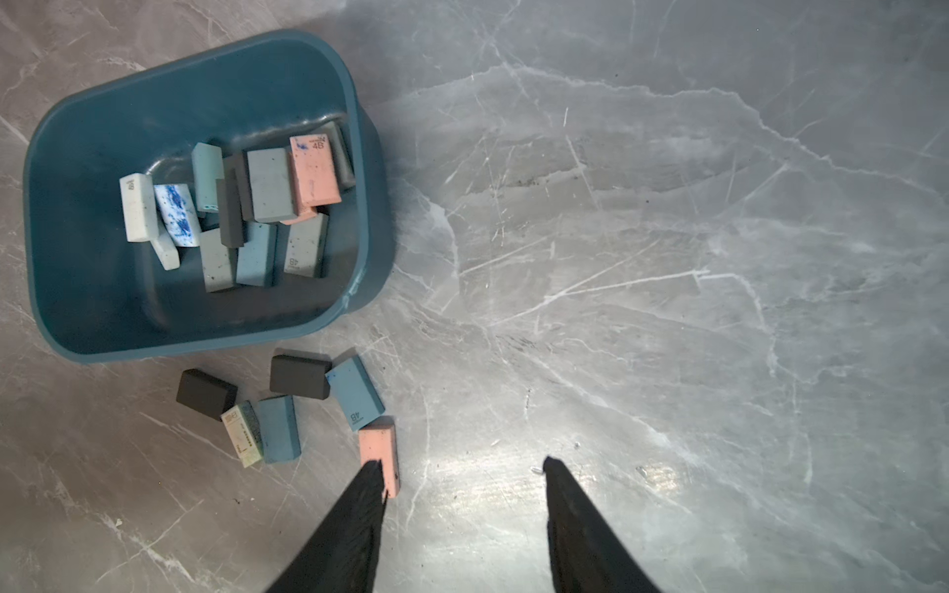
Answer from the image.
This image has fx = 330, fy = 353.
### In image coordinates, must the pink eraser at x=318, y=188 move up or down to reach the grey-blue eraser at x=351, y=386?
Down

### Which way — right or left — should the gripper move to back off from the grey-blue eraser at x=351, y=386?
Right

### In the frame, are the jaws right or left of the pink eraser at x=318, y=188?
Right

